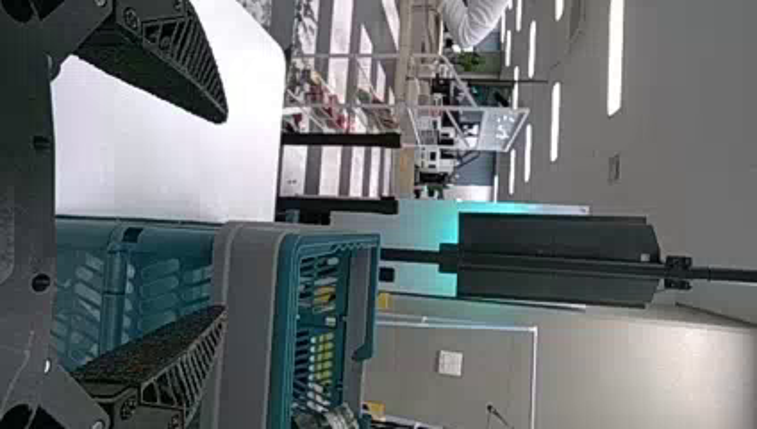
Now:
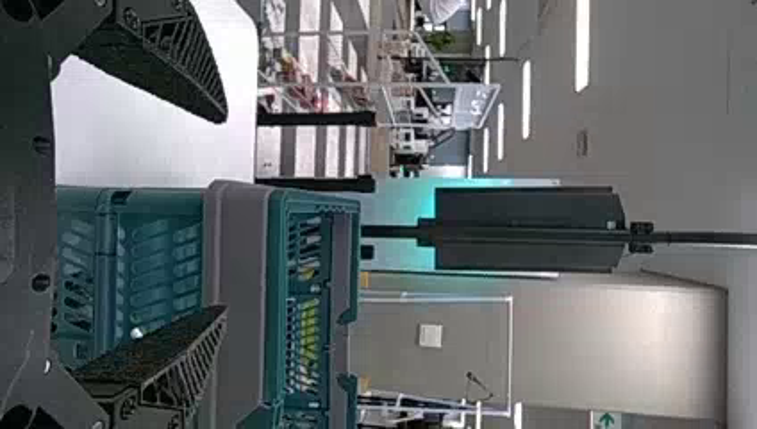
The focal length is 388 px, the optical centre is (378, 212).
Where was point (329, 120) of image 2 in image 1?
[355, 141]
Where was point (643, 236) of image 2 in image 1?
[680, 271]
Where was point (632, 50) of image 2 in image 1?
[668, 75]
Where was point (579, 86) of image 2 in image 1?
[611, 109]
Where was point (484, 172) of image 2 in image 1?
[510, 194]
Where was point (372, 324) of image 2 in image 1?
[390, 348]
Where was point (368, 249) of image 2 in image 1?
[389, 272]
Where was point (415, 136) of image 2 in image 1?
[440, 156]
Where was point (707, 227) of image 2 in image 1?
[753, 262]
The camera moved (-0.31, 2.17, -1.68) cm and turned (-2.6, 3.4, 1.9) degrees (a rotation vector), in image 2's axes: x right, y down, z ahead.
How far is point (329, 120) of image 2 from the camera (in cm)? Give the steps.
In image 1: (355, 141)
Lens distortion: small
Corrected for the turn = (355, 141) rotated by (2.6, -3.4, -1.9) degrees = (329, 123)
Disparity in y = 123 − 120 = 3 px, too small to triangulate
Depth by eye ≈ 180.1 cm
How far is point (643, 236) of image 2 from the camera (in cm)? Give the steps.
In image 1: (680, 271)
Lens distortion: small
Corrected for the turn = (680, 271) rotated by (2.6, -3.4, -1.9) degrees = (645, 242)
Disparity in y = 242 − 236 = 6 px, too small to triangulate
Depth by eye ≈ 135.8 cm
